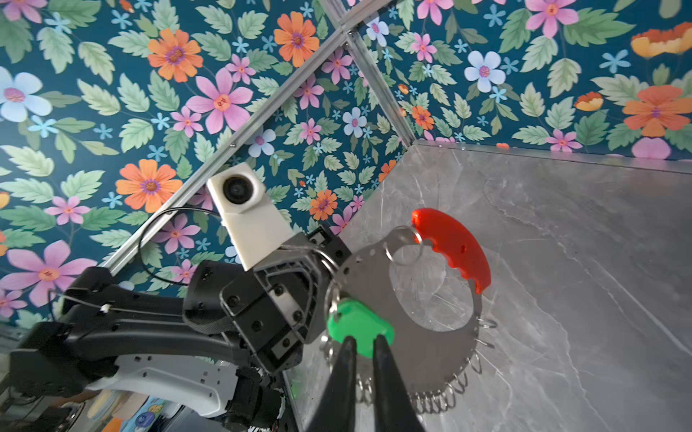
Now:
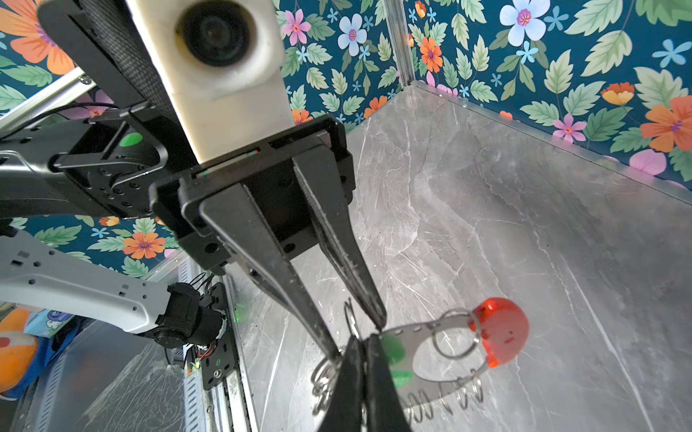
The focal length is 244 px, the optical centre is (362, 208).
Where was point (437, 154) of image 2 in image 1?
[448, 196]
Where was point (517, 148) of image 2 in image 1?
[520, 171]
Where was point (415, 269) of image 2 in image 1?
[451, 307]
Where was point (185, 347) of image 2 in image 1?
[250, 430]
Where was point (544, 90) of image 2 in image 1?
[525, 117]
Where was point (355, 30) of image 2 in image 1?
[356, 118]
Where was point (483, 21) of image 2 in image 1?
[454, 82]
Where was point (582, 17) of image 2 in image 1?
[529, 58]
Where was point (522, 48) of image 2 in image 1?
[493, 92]
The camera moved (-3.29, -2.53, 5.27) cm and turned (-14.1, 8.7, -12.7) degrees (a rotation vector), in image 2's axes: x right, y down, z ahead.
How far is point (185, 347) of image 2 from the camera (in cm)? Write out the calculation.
Same point in image 1: (250, 430)
Lens distortion: small, but non-square pixels can throw off triangulation
Depth ≈ 51.8 cm
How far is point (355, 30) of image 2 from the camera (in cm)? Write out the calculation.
Same point in image 1: (356, 118)
Lens distortion: small, but non-square pixels can throw off triangulation
Depth ≈ 65.1 cm
